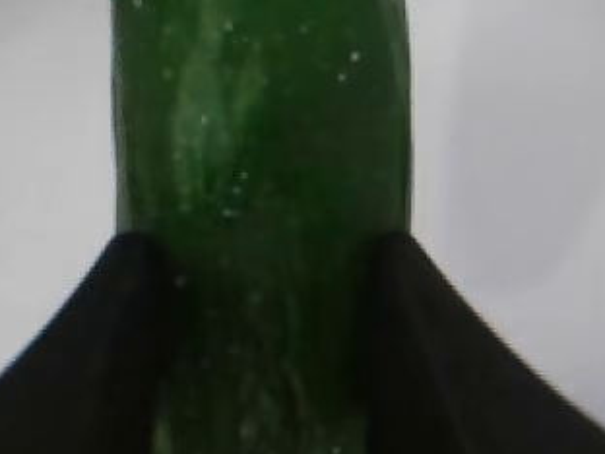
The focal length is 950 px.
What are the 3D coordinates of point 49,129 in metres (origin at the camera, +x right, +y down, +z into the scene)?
(-0.071, -0.027, 0.262)

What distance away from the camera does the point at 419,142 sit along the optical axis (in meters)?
0.285

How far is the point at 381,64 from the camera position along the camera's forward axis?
11.8 cm

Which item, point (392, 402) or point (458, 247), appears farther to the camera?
point (458, 247)

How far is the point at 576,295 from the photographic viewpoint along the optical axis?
309 millimetres

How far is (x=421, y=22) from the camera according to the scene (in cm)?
27.5

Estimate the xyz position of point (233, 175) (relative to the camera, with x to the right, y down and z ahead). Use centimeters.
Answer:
(-0.8, -0.6, 11.1)

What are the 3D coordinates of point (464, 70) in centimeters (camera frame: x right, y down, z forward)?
(4.8, -4.6, 28.1)

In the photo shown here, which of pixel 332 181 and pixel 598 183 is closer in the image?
pixel 332 181

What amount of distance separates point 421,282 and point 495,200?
19.7cm

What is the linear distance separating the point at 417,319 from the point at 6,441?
0.133ft

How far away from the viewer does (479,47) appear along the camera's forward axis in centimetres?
28.0

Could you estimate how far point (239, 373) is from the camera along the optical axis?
116 mm

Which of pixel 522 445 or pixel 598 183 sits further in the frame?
pixel 598 183

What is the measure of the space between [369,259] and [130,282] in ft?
0.096

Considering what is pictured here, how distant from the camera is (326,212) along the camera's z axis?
0.115 meters

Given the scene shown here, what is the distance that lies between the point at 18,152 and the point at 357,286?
17.1cm

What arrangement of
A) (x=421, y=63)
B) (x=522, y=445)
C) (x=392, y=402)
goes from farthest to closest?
(x=421, y=63) > (x=392, y=402) > (x=522, y=445)

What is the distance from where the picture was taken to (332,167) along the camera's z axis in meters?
0.114

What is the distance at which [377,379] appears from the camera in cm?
10.8

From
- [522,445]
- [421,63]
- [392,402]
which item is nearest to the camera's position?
[522,445]

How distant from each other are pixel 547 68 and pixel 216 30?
0.199m
